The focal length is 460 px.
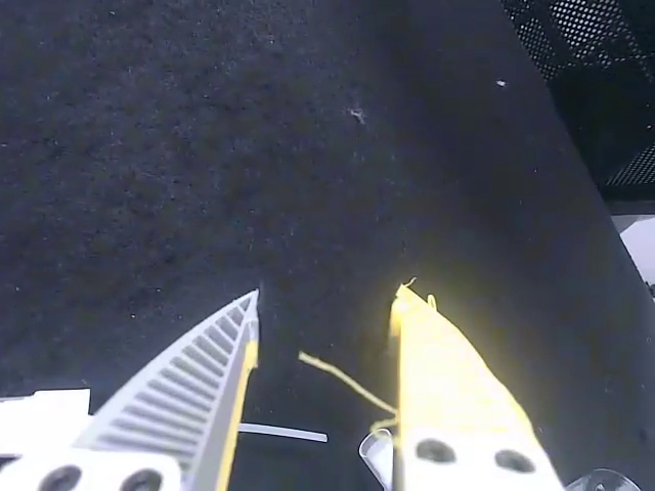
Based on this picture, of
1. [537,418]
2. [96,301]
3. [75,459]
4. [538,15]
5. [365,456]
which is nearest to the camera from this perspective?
[75,459]

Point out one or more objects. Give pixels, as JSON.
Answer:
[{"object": "thin clear tube", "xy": [284, 433]}, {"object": "frayed yellow thread", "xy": [343, 380]}]

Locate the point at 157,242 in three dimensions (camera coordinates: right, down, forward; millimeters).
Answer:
(-68, 2, 201)

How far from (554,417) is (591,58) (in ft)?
1.064

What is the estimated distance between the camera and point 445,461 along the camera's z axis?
7.6 centimetres

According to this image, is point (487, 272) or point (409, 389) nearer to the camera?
point (409, 389)

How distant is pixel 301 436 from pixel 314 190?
4.74 inches

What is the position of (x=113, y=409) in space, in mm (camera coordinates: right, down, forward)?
(-36, 31, 84)

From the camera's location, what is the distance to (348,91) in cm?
27.6

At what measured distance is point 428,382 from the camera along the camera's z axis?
0.307 ft

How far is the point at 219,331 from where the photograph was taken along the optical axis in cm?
11.0

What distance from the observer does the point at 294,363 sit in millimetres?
217

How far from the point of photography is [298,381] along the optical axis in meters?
0.216

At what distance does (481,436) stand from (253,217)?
0.163 meters

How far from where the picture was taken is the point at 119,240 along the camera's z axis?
0.194 meters

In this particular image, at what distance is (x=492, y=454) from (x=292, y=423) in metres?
0.148

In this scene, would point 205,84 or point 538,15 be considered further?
point 538,15

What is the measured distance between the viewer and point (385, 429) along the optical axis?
0.759 ft
